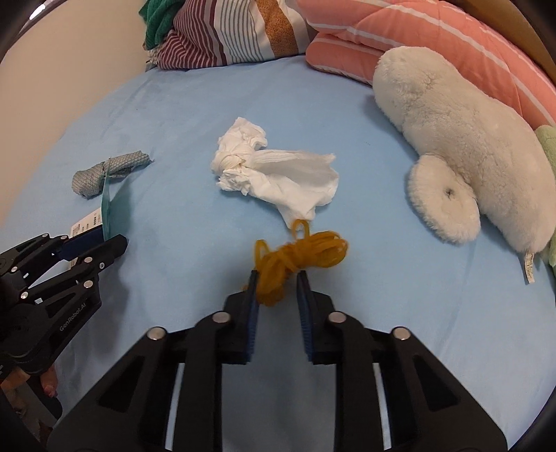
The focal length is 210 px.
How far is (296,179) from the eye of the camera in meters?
0.140

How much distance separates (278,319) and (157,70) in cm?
71.5

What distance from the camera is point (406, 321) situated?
109 millimetres

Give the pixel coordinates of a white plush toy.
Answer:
(468, 138)

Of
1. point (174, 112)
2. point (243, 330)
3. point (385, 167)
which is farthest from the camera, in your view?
point (174, 112)

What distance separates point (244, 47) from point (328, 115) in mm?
270

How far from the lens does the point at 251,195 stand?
165mm

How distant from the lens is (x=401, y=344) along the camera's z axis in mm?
58

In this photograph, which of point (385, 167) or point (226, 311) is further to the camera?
point (385, 167)

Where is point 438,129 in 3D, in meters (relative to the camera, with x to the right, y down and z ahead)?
(0.137, -0.081, 0.132)

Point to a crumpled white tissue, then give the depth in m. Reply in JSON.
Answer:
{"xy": [278, 173], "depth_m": 0.141}

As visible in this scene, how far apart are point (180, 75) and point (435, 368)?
22.50 inches

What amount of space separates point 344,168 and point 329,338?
0.469ft

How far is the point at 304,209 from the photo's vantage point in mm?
139

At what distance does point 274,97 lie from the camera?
0.248 metres

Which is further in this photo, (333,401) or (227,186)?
(227,186)

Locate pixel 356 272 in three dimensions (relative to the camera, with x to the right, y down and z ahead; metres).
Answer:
(0.051, 0.032, 0.130)

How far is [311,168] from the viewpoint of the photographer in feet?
0.431

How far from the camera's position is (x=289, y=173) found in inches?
5.43

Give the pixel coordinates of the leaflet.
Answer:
(105, 198)
